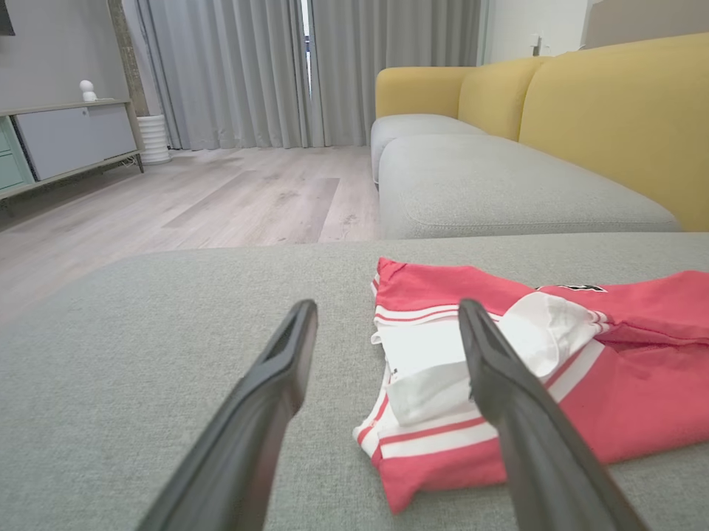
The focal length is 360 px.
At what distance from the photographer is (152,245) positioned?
1479mm

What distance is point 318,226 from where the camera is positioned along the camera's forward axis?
1602 millimetres

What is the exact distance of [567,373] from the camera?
19.5cm

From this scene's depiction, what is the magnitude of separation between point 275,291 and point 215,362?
0.325 feet

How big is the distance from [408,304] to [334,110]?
361.7 cm

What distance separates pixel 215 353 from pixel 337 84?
364.1cm

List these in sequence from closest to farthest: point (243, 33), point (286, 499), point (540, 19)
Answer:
point (286, 499)
point (540, 19)
point (243, 33)

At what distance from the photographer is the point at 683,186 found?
0.66m

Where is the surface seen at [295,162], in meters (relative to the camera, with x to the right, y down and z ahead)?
(-0.466, -0.816, 2.941)

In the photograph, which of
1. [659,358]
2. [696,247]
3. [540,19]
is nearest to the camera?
[659,358]

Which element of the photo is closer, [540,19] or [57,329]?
[57,329]

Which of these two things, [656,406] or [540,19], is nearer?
[656,406]

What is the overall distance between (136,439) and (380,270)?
20.1 cm

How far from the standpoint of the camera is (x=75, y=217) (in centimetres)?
185.3

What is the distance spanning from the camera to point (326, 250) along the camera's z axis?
0.44 m

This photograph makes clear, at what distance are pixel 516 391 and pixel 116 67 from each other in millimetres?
3667

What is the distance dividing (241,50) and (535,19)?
8.225ft

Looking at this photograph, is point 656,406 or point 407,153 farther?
point 407,153

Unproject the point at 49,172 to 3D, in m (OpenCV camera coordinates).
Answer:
(-1.573, -0.482, 1.949)

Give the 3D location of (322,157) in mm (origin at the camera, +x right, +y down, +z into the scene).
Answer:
(-265, -906, 3092)

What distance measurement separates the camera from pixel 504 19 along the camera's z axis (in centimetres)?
254.1

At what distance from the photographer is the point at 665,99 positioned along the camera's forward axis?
2.368 feet

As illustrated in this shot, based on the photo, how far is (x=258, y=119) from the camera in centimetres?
361.7
